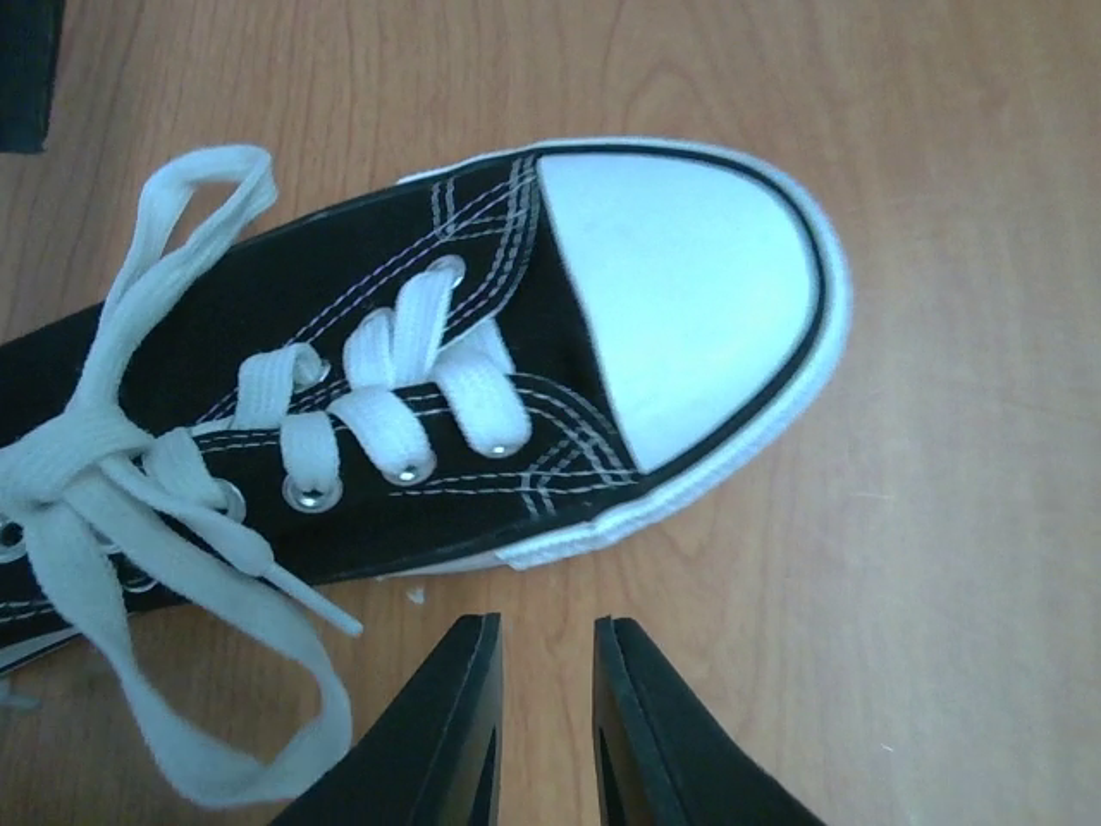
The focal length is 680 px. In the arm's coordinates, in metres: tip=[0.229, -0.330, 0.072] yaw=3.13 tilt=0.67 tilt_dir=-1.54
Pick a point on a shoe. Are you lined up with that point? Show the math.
Shoe: pixel (499, 360)
Where the gripper would land if lowered straight down: (558, 627)
Gap right in the image ≈ -0.009 m
Gap up in the image ≈ 0.049 m
Image right, in the arm's axes = (cos(yaw), sin(yaw)) = (cos(3.13), sin(3.13)) = (-1.000, 0.012)
Image up, in the arm's axes = (-sin(yaw), cos(yaw)) = (-0.012, -1.000)
Move = gap right * image right + gap up * image up = -0.009 * (-1.000, 0.012) + 0.049 * (-0.012, -1.000) = (0.008, -0.049) m
New position = tip + move = (0.229, -0.330) + (0.008, -0.049) = (0.237, -0.379) m
Distance to move = sqrt(0.008^2 + (-0.049)^2) = 0.050 m
Lined up (within 0.02 m)? 0.050 >= 0.02, so no
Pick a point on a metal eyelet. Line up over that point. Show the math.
Metal eyelet: pixel (303, 499)
Where the gripper would land if lowered straight down: (558, 627)
Gap right in the image ≈ -0.042 m
Gap up in the image ≈ 0.025 m
Image right, in the arm's axes = (cos(yaw), sin(yaw)) = (cos(3.13), sin(3.13)) = (-1.000, 0.012)
Image up, in the arm's axes = (-sin(yaw), cos(yaw)) = (-0.012, -1.000)
Move = gap right * image right + gap up * image up = -0.042 * (-1.000, 0.012) + 0.025 * (-0.012, -1.000) = (0.042, -0.026) m
New position = tip + move = (0.229, -0.330) + (0.042, -0.026) = (0.271, -0.356) m
Distance to move = sqrt(0.042^2 + (-0.026)^2) = 0.049 m
Lined up to begin with (within 0.02 m)? 0.049 >= 0.02, so no
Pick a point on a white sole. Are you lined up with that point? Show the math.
White sole: pixel (678, 491)
Where the gripper would land if lowered straight down: (558, 627)
Gap right in the image ≈ 0.025 m
Gap up in the image ≈ 0.027 m
Image right, in the arm's axes = (cos(yaw), sin(yaw)) = (cos(3.13), sin(3.13)) = (-1.000, 0.012)
Image up, in the arm's axes = (-sin(yaw), cos(yaw)) = (-0.012, -1.000)
Move = gap right * image right + gap up * image up = 0.025 * (-1.000, 0.012) + 0.027 * (-0.012, -1.000) = (-0.025, -0.027) m
New position = tip + move = (0.229, -0.330) + (-0.025, -0.027) = (0.204, -0.357) m
Distance to move = sqrt((-0.025)^2 + (-0.027)^2) = 0.037 m
Lined up (within 0.02 m)? 0.037 >= 0.02, so no
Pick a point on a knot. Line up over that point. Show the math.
Knot: pixel (71, 443)
Where the gripper would land if lowered straight down: (558, 627)
Gap right in the image ≈ -0.071 m
Gap up in the image ≈ 0.031 m
Image right, in the arm's axes = (cos(yaw), sin(yaw)) = (cos(3.13), sin(3.13)) = (-1.000, 0.012)
Image up, in the arm's axes = (-sin(yaw), cos(yaw)) = (-0.012, -1.000)
Move = gap right * image right + gap up * image up = -0.071 * (-1.000, 0.012) + 0.031 * (-0.012, -1.000) = (0.071, -0.032) m
New position = tip + move = (0.229, -0.330) + (0.071, -0.032) = (0.300, -0.362) m
Distance to move = sqrt(0.071^2 + (-0.032)^2) = 0.078 m
Lined up to begin with (within 0.02 m)? 0.078 >= 0.02, so no
